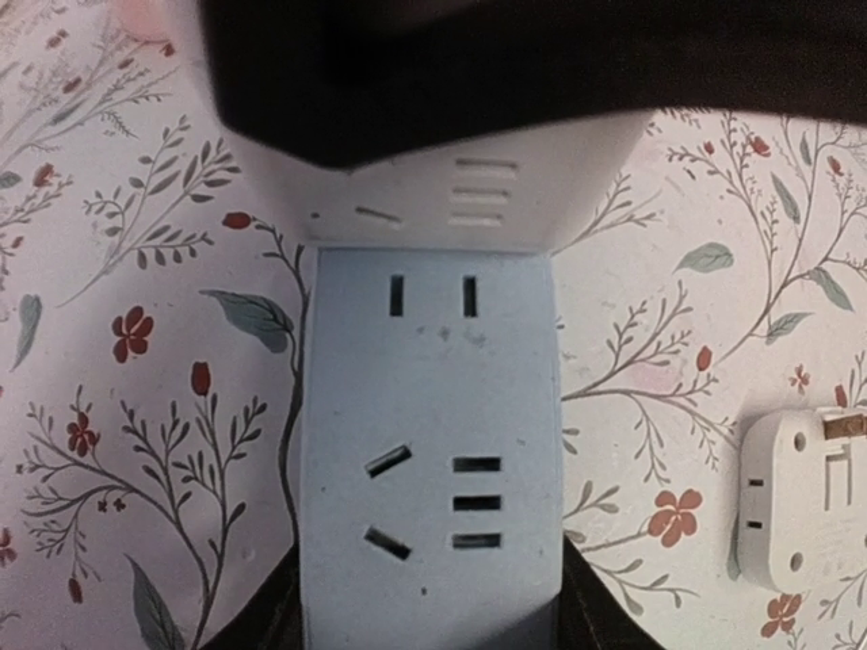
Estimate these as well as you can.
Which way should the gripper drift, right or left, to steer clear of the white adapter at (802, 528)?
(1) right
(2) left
2
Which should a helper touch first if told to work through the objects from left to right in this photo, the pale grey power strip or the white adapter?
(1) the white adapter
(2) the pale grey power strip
2
